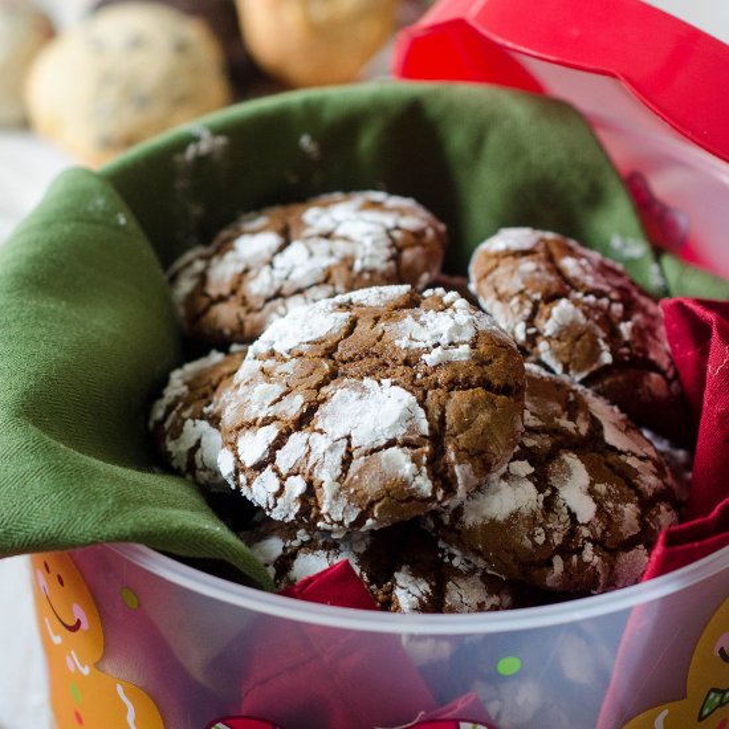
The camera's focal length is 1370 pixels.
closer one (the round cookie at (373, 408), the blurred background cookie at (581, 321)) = The round cookie.
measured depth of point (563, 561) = 27.3 cm.
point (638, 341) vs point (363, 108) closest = Point (638, 341).
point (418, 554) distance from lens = 28.0 cm.
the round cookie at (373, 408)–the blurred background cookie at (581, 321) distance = 6.6 cm.
